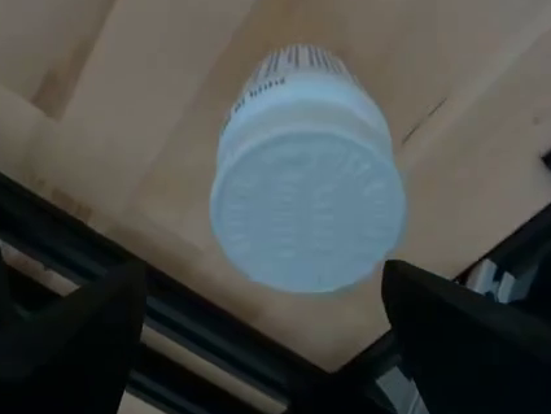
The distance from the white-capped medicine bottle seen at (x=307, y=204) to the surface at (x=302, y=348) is 6.7 in.
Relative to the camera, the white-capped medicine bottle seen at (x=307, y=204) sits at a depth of 4.0 in.
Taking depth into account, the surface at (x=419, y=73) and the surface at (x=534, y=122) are 2.1 in apart.
